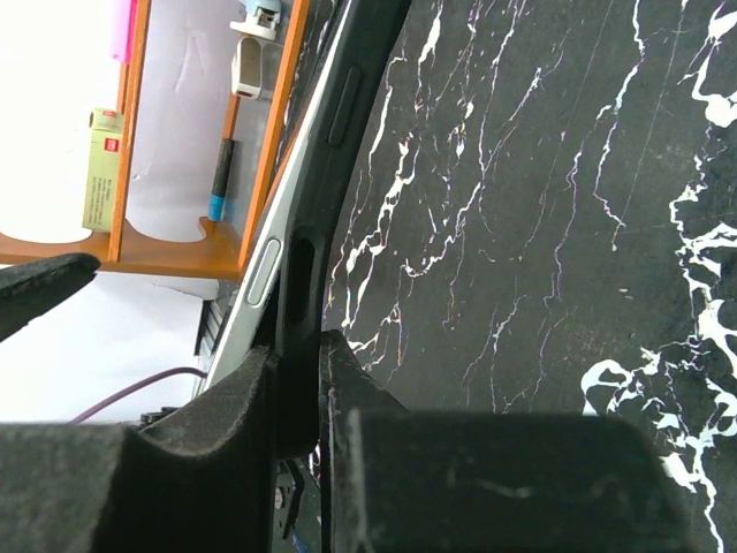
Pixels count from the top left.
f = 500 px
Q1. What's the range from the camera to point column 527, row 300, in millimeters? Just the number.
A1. 244

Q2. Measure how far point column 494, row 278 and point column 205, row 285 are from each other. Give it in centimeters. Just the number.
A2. 55.0

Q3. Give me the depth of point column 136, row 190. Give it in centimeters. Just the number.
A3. 64.3

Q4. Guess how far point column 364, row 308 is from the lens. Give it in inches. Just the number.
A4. 14.5

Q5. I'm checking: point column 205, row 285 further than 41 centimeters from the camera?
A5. yes

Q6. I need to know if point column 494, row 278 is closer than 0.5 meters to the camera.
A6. yes

